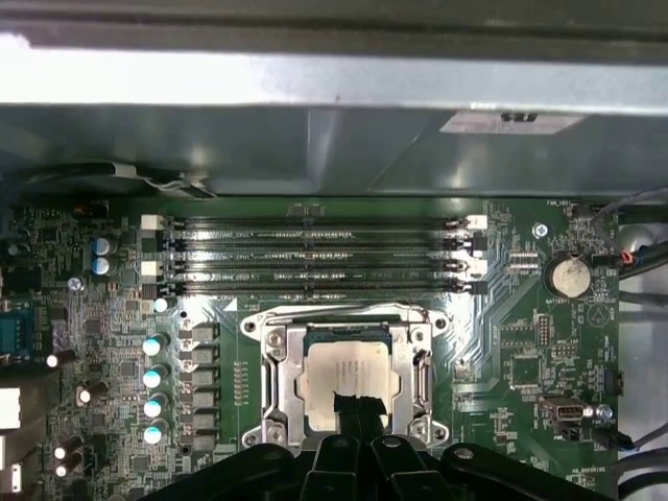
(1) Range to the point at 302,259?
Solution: 0.203 m
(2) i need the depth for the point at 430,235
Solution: 0.206 m
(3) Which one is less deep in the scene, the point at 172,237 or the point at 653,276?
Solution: the point at 172,237
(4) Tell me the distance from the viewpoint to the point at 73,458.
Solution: 0.191 m
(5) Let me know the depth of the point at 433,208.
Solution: 0.207 m
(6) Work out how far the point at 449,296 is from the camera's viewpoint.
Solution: 0.210 m
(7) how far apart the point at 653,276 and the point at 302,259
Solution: 0.201 m
